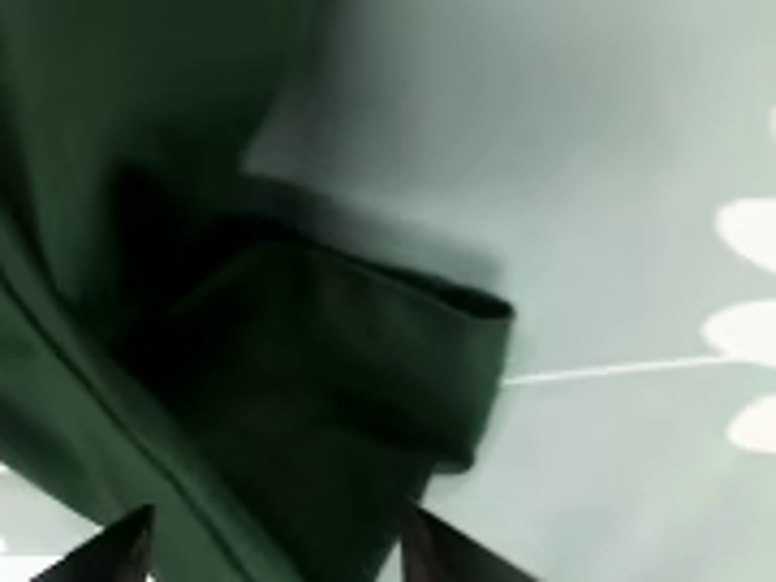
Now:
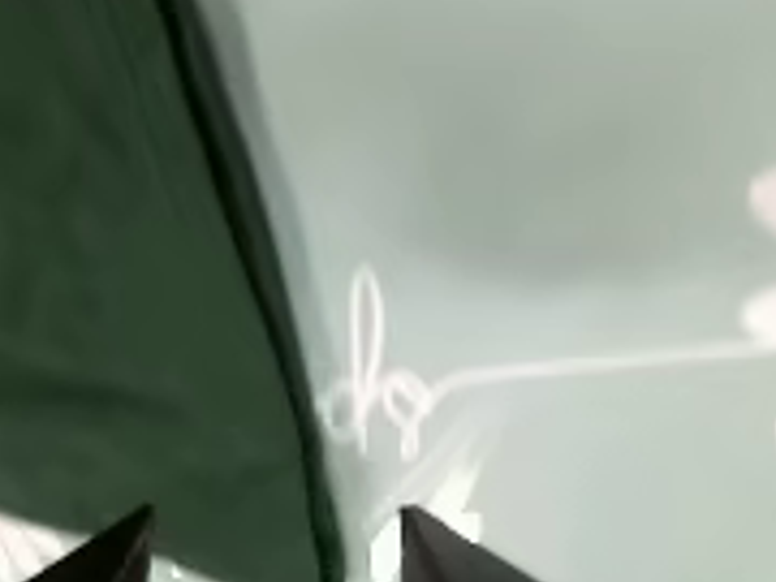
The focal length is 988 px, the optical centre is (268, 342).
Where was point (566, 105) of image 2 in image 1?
[545, 138]
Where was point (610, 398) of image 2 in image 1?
[571, 406]
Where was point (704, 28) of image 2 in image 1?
[674, 73]
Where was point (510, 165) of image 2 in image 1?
[489, 192]
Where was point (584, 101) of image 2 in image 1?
[561, 135]
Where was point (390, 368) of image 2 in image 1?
moved
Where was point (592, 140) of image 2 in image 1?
[567, 170]
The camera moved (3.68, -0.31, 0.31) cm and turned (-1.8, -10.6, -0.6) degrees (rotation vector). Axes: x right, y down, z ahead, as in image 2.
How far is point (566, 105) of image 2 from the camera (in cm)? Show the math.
In image 1: (545, 138)
Lens distortion: small
With the camera's turn undone = (545, 138) rotated by (1.8, 10.6, 0.6) degrees = (761, 93)
Shift in x = 761 − 566 = 195 px
Pixels from centre = 761 − 268 = 493 px
Depth = (focal length × move right − pixels from centre × move ahead) / shift = (988 × 3.68 − 493 × 0.31) / 195 = (3635.84 − 152.83) / 195 = 3483.01 / 195 = 17.9 cm
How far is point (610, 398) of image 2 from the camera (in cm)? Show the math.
In image 1: (571, 406)
Lens distortion: small
With the camera's turn undone = (571, 406) rotated by (1.8, 10.6, 0.6) degrees = (784, 383)
Shift in x = 784 − 610 = 174 px
Pixels from centre = 784 − 268 = 516 px
Depth = (focal length × move right − pixels from centre × move ahead) / shift = (988 × 3.68 − 516 × 0.31) / 174 = (3635.84 − 159.96) / 174 = 3475.88 / 174 = 20.0 cm
